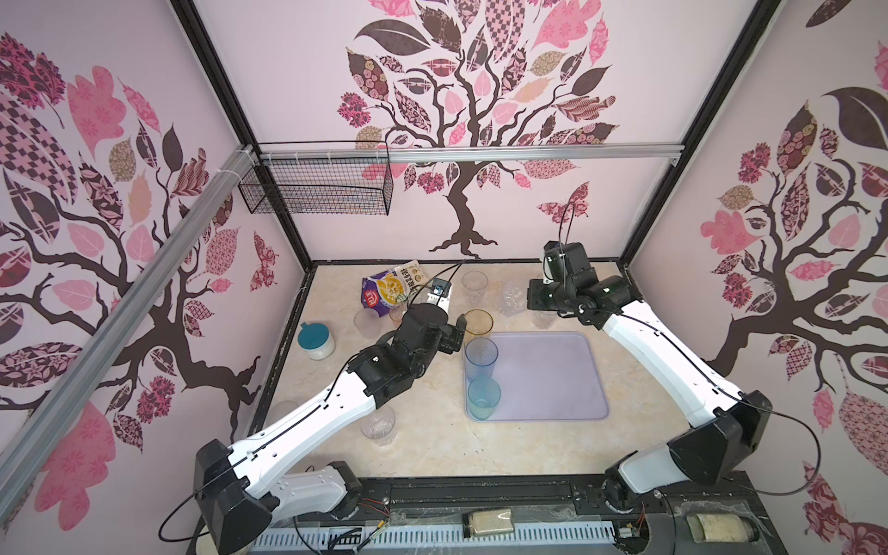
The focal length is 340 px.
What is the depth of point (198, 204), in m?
0.725
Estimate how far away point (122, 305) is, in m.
0.554
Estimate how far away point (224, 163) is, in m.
0.828
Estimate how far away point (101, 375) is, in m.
0.504
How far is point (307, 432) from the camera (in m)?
0.435
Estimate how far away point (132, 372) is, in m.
0.588
